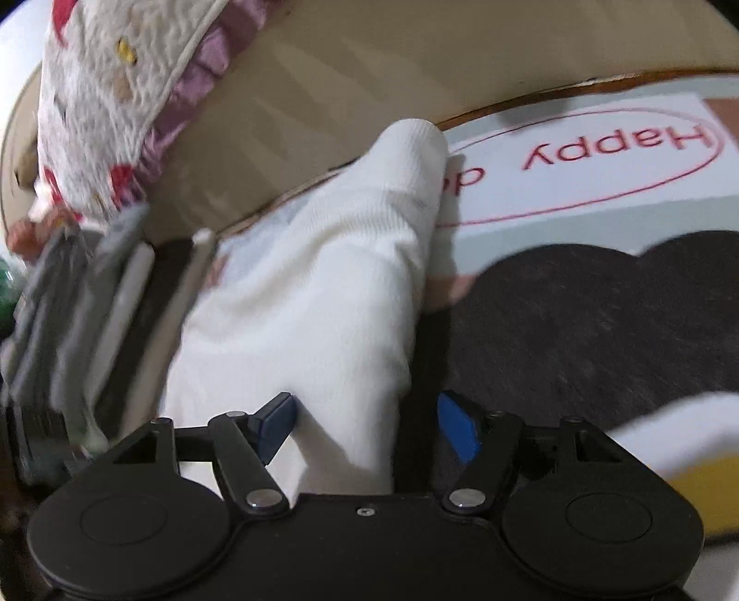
Which sits in front relative to the camera, the spot at pixel (538, 450) or the spot at pixel (648, 307)? Answer: Pretty sure it's the spot at pixel (538, 450).
depth of the spot at pixel (220, 171)
Give it in m. Answer: The depth is 0.427 metres.
How far back from the lens is the spot at pixel (474, 232)? Give it in m. Answer: Looks like 0.196 metres.
Is the spot at pixel (107, 288) less than 0.2 metres from the camera? (yes/no) Answer: No.
How far is the spot at pixel (107, 288) to the spot at pixel (474, 232)? Give it in m. Answer: Best guess: 0.494 metres.
Compare the depth of the spot at pixel (596, 438) and the spot at pixel (440, 321); which is closer to the camera? Answer: The spot at pixel (596, 438) is the nearer one.
